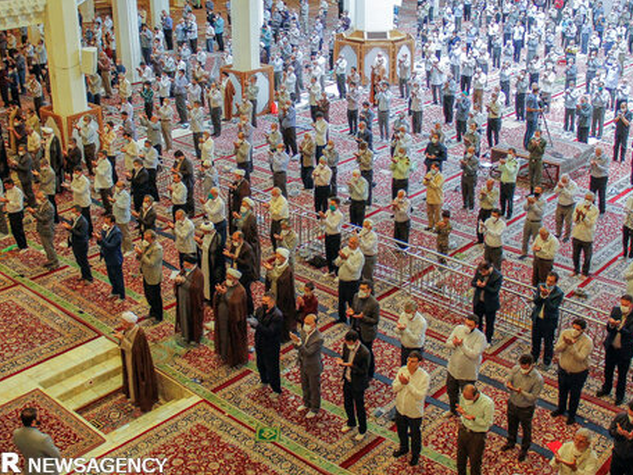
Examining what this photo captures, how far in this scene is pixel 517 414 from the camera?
7655 mm

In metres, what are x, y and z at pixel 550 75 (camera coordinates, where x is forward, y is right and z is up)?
(17.83, 4.84, 3.34)

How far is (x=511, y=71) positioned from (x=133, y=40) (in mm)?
9785

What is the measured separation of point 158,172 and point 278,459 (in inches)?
311

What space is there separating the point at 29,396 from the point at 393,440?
12.6 feet

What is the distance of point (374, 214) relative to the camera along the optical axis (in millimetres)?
13570

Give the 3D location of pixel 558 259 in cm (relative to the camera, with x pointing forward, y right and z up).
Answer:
(1204, 339, -30)

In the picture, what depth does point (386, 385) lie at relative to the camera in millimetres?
9064

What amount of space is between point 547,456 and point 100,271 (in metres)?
6.56

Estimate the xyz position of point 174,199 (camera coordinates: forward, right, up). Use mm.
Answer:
(12407, -2027, 544)

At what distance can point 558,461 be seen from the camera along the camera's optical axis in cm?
654

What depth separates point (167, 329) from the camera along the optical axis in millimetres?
10314

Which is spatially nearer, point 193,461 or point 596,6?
point 193,461

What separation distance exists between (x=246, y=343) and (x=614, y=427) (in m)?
4.05

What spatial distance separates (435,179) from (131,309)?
453cm

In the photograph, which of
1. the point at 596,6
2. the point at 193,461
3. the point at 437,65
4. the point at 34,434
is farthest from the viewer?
the point at 596,6

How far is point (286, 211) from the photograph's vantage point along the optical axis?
1151 cm

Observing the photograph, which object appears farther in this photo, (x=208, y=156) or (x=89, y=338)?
(x=208, y=156)

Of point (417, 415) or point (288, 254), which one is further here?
point (288, 254)

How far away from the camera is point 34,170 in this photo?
583 inches

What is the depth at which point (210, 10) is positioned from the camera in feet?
93.6

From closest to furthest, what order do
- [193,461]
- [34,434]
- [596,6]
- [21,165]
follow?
[34,434]
[193,461]
[21,165]
[596,6]

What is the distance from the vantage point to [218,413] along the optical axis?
28.7 feet
